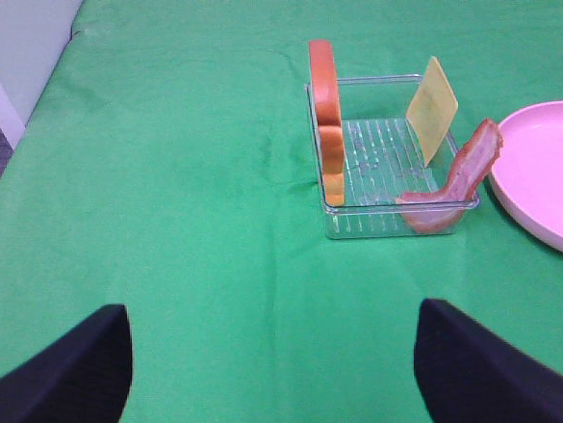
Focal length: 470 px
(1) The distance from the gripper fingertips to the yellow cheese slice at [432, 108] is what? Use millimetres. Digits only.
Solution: 419
